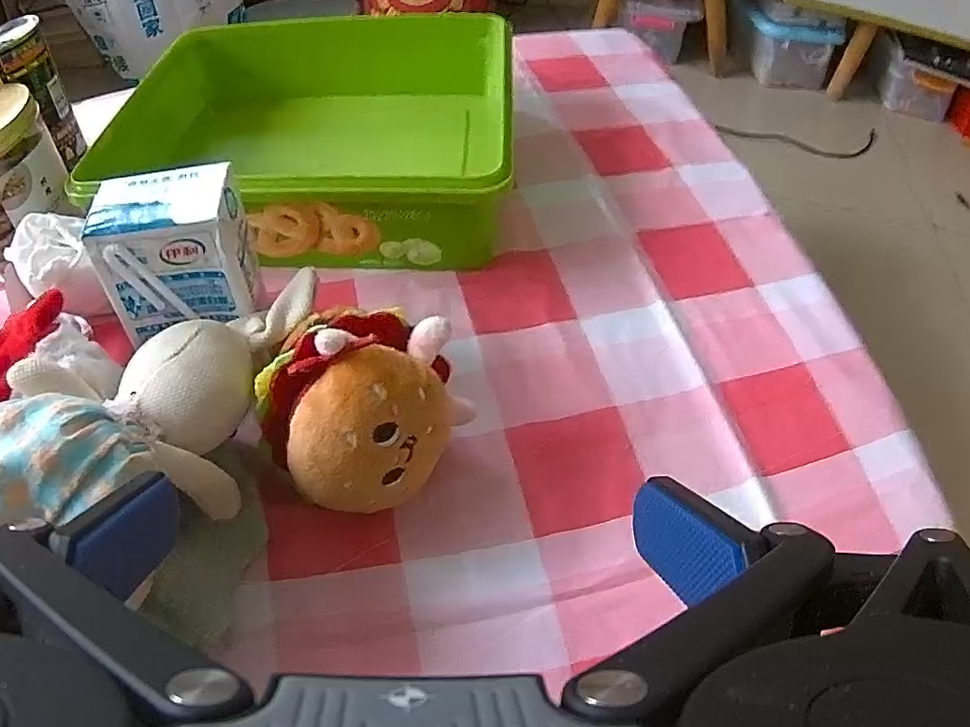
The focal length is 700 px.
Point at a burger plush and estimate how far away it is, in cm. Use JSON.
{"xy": [361, 414], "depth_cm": 24.4}
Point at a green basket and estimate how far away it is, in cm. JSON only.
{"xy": [361, 136], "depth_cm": 47.8}
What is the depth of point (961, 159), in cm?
91.5
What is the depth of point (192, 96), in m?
0.504
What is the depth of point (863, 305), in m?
0.738
